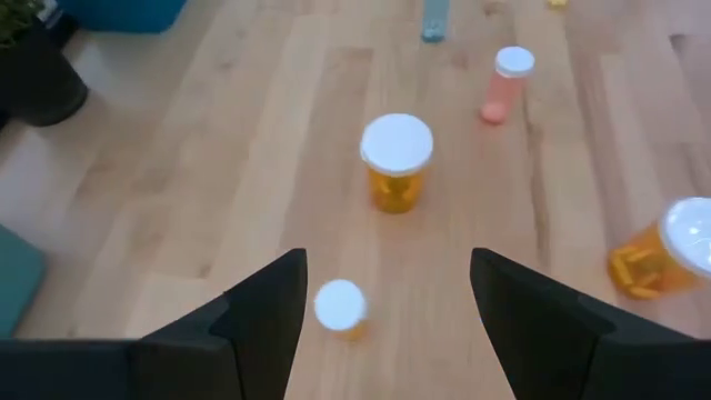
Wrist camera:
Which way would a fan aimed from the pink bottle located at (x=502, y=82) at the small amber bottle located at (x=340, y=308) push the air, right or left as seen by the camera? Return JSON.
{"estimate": "left"}
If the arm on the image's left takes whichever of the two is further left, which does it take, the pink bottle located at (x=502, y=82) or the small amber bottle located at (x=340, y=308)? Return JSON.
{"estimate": "the small amber bottle"}
